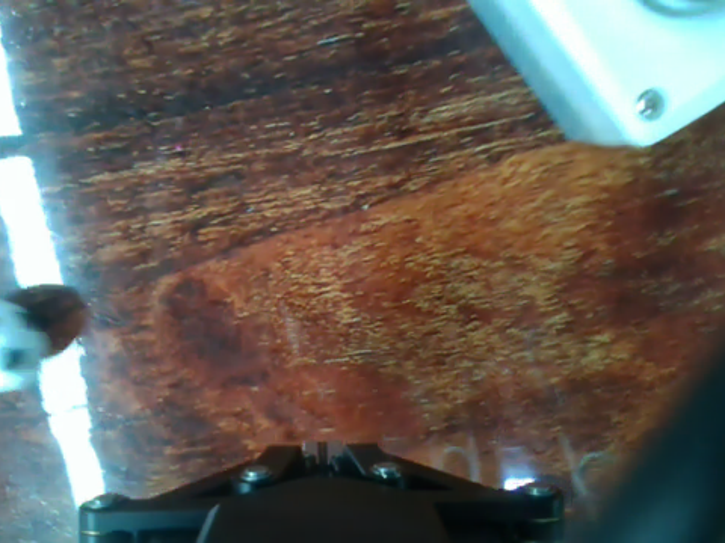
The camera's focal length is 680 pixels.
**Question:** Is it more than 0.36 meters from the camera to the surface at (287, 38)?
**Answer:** No

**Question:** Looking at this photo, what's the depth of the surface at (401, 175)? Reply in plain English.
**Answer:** About 0.259 meters from the camera.

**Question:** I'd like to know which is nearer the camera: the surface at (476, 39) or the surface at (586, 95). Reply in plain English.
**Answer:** Going with the surface at (586, 95).

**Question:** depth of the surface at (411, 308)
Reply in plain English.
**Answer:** It's 0.269 meters away.

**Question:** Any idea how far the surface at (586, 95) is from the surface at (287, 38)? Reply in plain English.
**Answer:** About 0.115 meters, straight-line.

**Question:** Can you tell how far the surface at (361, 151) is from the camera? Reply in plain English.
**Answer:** Looks like 0.258 meters.

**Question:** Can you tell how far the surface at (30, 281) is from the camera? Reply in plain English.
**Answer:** I'd estimate 0.275 meters.

